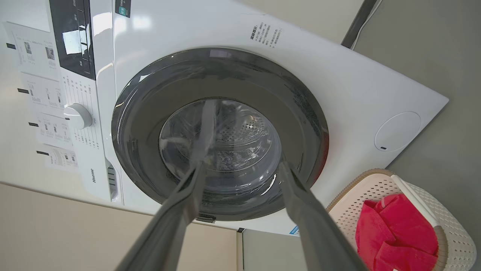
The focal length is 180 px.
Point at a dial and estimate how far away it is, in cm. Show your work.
Location: (78, 116)
Edges: (72, 104), (83, 128)
Apparent size = sqrt((83 - 72)^2 + (128 - 104)^2) = 26 px
True size ≈ 5.3 cm
Distance = focal length * true size / apparent size = 180 * 5.3 / 26 = 36.7 cm
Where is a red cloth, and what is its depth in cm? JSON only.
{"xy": [398, 233], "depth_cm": 37.4}
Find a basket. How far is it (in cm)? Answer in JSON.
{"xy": [375, 188], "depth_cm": 41.8}
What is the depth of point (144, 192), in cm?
47.4
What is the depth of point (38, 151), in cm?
79.0
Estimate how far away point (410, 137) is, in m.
0.414
